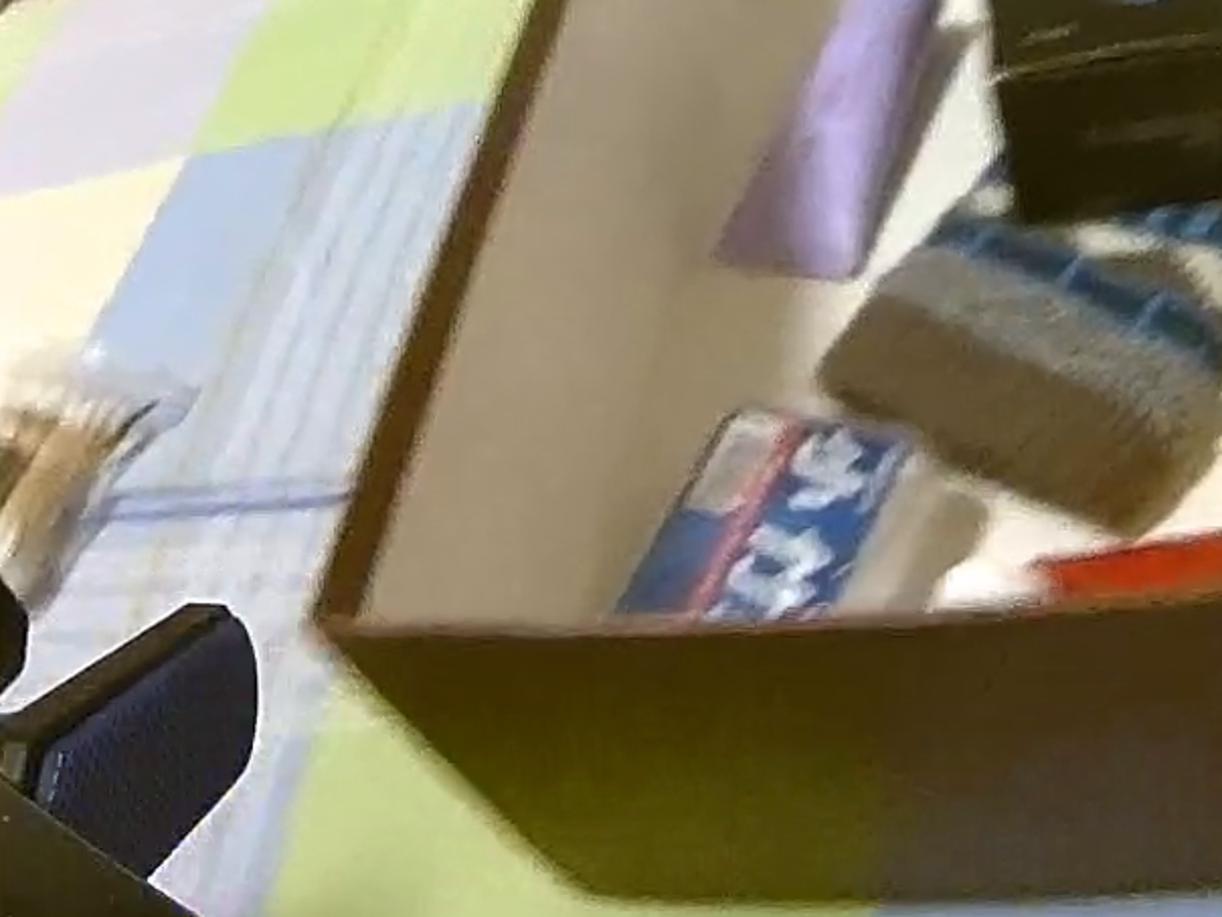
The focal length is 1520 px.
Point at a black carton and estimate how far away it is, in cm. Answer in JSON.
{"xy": [1138, 31], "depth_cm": 35.8}
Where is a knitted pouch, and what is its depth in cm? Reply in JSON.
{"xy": [1051, 332], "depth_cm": 35.6}
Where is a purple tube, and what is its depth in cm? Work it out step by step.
Position in the image: (836, 120)
Opposite edges: (795, 103), (910, 155)
Apparent size = sqrt((910 - 795)^2 + (155 - 103)^2) = 126 px
Real size ≈ 3.7 cm
Distance = focal length * real size / apparent size = 1520 * 3.7 / 126 = 44.6 cm
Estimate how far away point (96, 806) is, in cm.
9.3
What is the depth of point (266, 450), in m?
0.45
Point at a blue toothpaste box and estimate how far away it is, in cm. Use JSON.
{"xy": [775, 515], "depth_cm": 33.6}
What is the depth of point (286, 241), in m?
0.52
